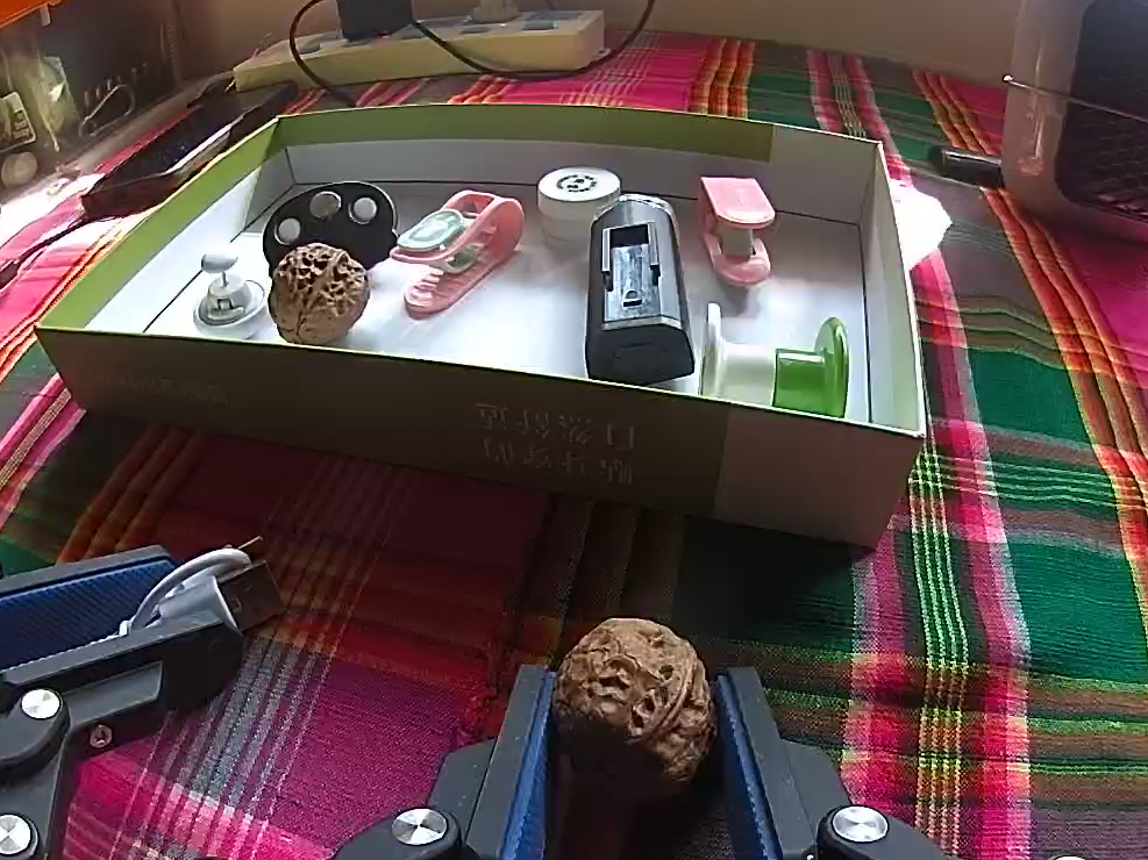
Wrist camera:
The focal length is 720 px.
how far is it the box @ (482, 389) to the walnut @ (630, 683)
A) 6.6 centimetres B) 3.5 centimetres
A) 6.6 centimetres
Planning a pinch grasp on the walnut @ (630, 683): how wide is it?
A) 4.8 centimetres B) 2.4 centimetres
B) 2.4 centimetres
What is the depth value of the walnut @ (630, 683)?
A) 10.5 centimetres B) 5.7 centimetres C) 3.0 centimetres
A) 10.5 centimetres
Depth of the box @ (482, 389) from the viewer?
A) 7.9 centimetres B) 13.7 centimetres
B) 13.7 centimetres
